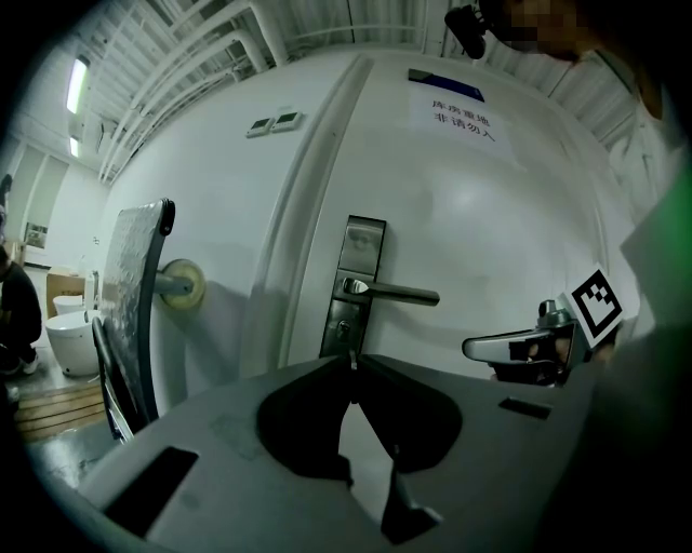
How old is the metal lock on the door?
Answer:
The photo can't show how old the lock is.
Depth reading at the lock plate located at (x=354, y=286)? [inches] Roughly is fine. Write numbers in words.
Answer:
nine inches
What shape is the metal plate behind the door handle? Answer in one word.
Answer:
Rectangular
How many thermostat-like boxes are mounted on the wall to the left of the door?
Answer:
There are two boxes mounted on the wall.
